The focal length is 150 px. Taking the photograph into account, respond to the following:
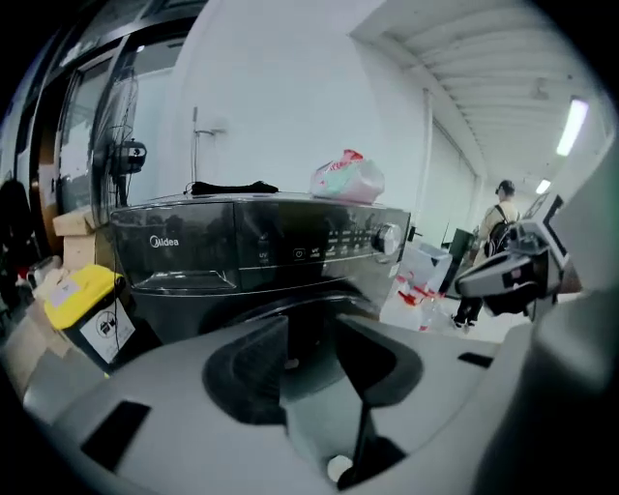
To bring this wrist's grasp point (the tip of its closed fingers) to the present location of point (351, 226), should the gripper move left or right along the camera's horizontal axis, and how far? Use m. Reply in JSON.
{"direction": "right", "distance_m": 0.062}

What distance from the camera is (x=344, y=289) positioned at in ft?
0.951

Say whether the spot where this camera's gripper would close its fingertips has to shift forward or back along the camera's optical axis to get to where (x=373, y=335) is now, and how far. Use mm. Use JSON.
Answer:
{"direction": "back", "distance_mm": 46}

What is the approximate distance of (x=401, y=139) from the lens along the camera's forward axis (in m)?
1.072

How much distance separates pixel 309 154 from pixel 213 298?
0.948 m

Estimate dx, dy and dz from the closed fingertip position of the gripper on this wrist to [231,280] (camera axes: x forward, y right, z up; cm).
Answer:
(8.6, -12.2, 0.5)

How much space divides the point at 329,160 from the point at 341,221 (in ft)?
2.874

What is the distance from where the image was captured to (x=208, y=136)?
587mm

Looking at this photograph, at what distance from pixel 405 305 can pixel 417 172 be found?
148.9 cm

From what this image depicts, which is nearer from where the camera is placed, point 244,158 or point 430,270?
point 244,158

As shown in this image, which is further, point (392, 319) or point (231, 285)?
point (392, 319)

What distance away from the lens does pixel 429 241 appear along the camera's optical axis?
195.5 cm

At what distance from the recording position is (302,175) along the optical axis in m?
0.876

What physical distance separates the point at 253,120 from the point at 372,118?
3.009ft

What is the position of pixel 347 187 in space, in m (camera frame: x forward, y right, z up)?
(0.258, 0.072, 0.115)

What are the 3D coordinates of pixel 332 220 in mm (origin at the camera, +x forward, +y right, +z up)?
(219, 35, 41)

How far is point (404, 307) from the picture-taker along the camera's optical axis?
680 mm

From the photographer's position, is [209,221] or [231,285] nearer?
[209,221]

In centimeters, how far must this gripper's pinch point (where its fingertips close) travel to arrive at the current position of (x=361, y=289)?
24.0

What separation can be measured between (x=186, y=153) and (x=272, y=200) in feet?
2.806

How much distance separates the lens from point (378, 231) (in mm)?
272

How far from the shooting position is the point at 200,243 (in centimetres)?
16.4

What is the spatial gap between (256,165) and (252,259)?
77.9cm

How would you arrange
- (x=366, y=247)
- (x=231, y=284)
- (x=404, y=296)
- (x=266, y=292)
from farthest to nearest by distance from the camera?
1. (x=404, y=296)
2. (x=366, y=247)
3. (x=266, y=292)
4. (x=231, y=284)

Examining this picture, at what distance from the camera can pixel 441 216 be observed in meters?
1.927

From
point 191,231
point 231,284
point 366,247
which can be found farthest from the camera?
point 366,247

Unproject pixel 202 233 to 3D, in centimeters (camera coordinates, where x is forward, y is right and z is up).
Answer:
(16.1, -13.6, 1.8)
